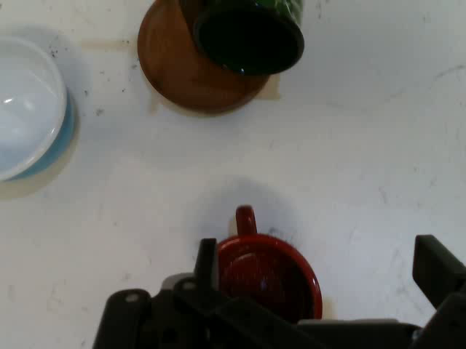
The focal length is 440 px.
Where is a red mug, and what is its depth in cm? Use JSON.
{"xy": [266, 275], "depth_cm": 38.8}
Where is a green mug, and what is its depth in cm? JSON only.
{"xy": [247, 32], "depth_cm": 38.4}
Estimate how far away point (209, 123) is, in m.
0.453
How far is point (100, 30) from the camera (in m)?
0.494
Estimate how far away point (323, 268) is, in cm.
40.5
